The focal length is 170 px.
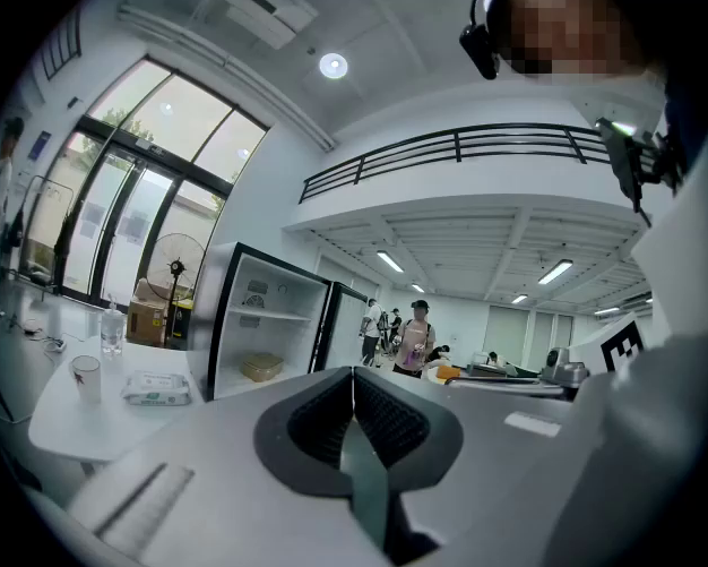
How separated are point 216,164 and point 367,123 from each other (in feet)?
10.281

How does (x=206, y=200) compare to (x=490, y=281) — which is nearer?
(x=206, y=200)

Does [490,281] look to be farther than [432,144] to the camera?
Yes

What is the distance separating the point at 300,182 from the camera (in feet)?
11.283

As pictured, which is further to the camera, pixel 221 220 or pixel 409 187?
pixel 221 220

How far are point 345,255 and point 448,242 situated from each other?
2829 millimetres

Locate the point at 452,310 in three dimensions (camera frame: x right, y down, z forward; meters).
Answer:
(3.563, 0.981, 5.636)

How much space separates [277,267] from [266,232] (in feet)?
10.212

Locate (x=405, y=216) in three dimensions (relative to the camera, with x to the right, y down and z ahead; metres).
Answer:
(0.788, -1.020, 2.456)

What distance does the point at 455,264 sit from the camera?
3527 millimetres

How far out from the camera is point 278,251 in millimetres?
3316

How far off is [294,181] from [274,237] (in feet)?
4.467

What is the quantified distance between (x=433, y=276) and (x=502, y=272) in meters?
1.984

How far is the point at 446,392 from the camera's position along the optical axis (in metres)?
0.067

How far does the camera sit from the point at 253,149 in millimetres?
2639

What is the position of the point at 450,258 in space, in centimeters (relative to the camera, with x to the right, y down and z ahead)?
(205.1, -52.6, 333.3)

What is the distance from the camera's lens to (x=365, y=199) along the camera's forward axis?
2121 millimetres

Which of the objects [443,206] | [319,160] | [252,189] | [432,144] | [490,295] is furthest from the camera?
[490,295]

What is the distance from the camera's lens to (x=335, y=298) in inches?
27.02

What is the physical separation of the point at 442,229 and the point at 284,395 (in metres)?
2.931

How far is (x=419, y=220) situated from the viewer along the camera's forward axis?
7.994 ft

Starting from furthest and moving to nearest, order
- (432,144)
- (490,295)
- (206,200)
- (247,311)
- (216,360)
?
(490,295), (206,200), (432,144), (247,311), (216,360)

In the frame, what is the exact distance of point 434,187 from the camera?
5.165 feet
